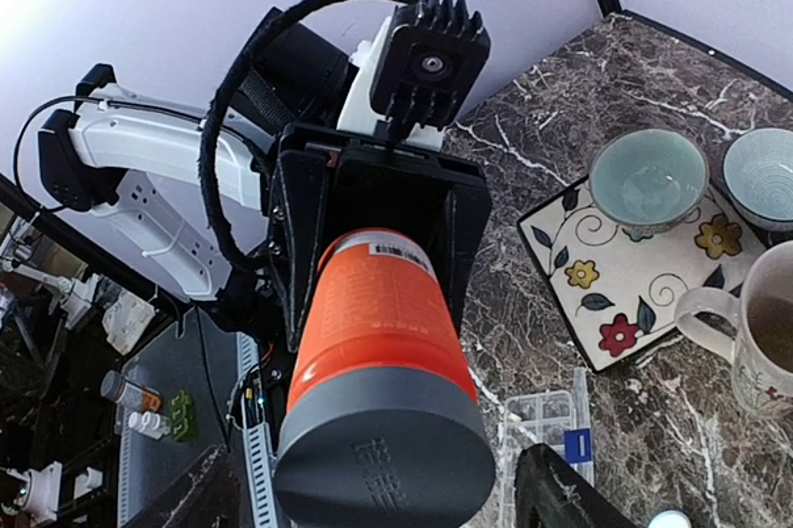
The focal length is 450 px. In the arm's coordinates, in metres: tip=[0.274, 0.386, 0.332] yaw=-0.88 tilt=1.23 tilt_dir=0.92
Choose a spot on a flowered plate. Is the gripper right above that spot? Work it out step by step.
Flowered plate: pixel (617, 281)
Spot straight below the gripper: (377, 470)
Offset right in the picture ~ 0.081 m
Offset up in the picture ~ 0.209 m
Picture right, in the arm's axes = (cos(yaw), sin(yaw)) = (cos(-0.88), sin(-0.88)) = (0.637, -0.771)
Picture up, in the arm's axes = (-sin(yaw), cos(yaw)) = (0.771, 0.637)
Move = offset right * picture right + offset up * picture up = 0.081 * (0.637, -0.771) + 0.209 * (0.771, 0.637) = (0.213, 0.071) m
New position = tip + move = (0.274, 0.386) + (0.213, 0.071) = (0.487, 0.457) m
Length of the move = sqrt(0.213**2 + 0.071**2) = 0.225 m
Lined up (within 0.02 m)? 0.225 >= 0.02, so no
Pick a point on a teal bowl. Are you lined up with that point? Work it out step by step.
Teal bowl: pixel (649, 175)
Spot straight below the gripper: (377, 470)
Offset right in the picture ~ 0.152 m
Offset up in the picture ~ 0.289 m
Picture right, in the arm's axes = (cos(yaw), sin(yaw)) = (cos(-0.88), sin(-0.88)) = (0.637, -0.771)
Picture up, in the arm's axes = (-sin(yaw), cos(yaw)) = (0.771, 0.637)
Move = offset right * picture right + offset up * picture up = 0.152 * (0.637, -0.771) + 0.289 * (0.771, 0.637) = (0.320, 0.067) m
New position = tip + move = (0.274, 0.386) + (0.320, 0.067) = (0.594, 0.453) m
Length of the move = sqrt(0.320**2 + 0.067**2) = 0.327 m
Lined up (within 0.02 m)? 0.327 >= 0.02, so no
